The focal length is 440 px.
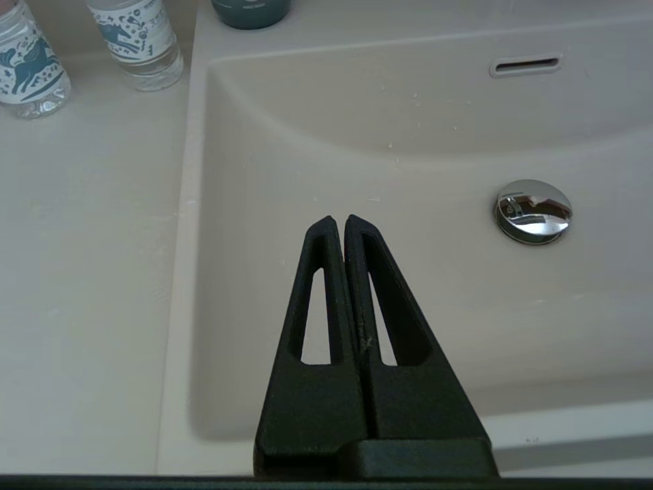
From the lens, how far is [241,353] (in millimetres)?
291

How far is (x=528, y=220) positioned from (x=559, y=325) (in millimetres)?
101

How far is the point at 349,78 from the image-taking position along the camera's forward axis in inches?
16.16

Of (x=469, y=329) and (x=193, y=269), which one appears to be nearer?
(x=193, y=269)

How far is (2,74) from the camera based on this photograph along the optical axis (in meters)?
0.387

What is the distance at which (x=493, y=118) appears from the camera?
448 mm

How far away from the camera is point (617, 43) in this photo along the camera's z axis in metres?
0.409

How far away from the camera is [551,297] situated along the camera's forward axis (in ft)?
1.272

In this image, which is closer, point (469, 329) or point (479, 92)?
point (469, 329)

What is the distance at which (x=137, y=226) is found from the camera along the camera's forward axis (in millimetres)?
360

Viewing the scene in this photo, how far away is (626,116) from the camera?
1.474 feet

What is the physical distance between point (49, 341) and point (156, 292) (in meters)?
0.083

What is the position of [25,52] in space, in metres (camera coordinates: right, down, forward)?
(-0.275, -0.176, 0.384)

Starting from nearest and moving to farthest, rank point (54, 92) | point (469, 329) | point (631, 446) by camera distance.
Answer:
point (631, 446) → point (469, 329) → point (54, 92)

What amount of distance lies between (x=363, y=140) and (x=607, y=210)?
9.49 inches

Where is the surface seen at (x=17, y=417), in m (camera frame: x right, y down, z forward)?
(-0.206, 0.115, 0.276)

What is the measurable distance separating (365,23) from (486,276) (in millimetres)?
256

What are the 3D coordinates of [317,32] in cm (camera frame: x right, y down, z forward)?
(-0.9, -19.5, 40.4)

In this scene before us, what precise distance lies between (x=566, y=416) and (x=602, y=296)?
218mm

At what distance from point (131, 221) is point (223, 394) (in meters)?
0.184

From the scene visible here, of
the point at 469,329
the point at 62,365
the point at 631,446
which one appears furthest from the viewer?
the point at 469,329

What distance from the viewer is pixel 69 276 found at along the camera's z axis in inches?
13.15

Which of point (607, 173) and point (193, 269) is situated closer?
point (193, 269)
